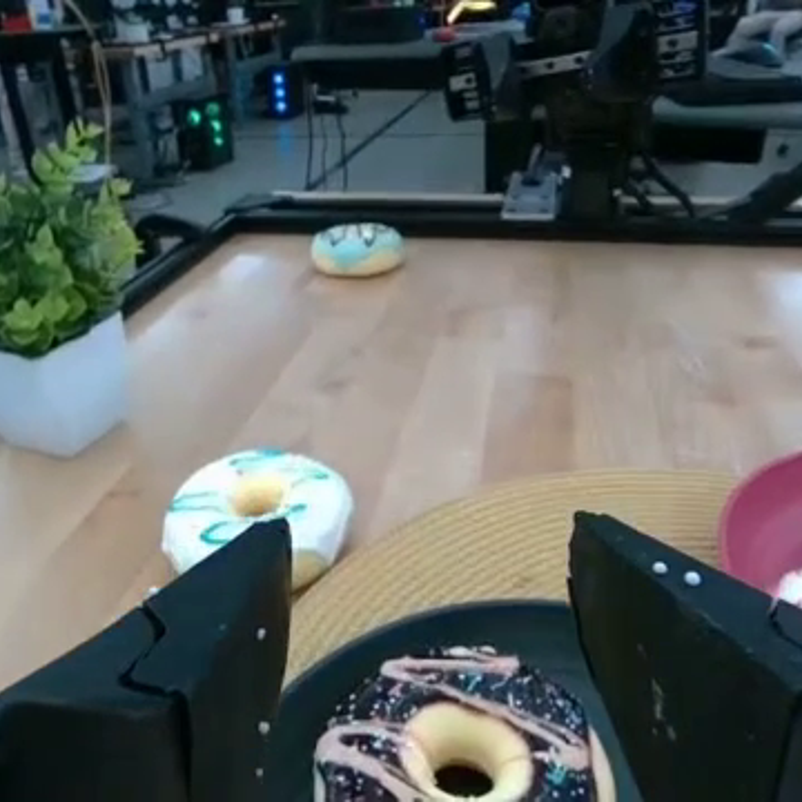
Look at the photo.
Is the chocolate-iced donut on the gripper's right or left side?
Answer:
right
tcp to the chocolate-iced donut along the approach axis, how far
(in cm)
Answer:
approx. 7.5cm
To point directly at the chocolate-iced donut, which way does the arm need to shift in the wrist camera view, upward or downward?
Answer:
down
